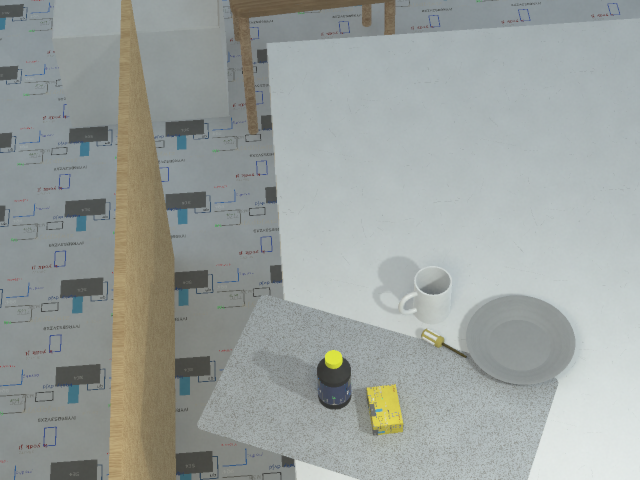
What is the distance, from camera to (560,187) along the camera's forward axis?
285.6cm

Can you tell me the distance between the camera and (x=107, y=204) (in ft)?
12.57

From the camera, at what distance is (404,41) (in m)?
3.13

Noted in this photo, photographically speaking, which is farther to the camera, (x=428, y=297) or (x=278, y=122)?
(x=278, y=122)

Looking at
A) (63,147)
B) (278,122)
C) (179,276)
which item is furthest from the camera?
(63,147)

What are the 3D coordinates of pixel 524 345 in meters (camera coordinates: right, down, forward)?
(0.373, 0.192, 2.613)

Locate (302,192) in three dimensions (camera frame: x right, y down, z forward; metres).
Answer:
(-0.035, -0.095, 2.865)

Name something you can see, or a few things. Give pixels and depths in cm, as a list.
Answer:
- bottle [334,381]: 247.5 cm
- screwdriver [437,340]: 260.4 cm

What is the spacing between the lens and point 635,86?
302.7cm

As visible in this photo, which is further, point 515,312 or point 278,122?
point 278,122

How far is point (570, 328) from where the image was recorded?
2.61 metres

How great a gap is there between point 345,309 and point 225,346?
90.7 cm

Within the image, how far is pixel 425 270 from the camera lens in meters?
2.63

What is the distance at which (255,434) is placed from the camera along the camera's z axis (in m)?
2.51

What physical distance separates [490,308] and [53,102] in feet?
6.11

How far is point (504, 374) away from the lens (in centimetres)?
256.2

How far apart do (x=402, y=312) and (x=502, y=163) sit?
0.45m

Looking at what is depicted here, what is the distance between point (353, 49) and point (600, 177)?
62.1 centimetres
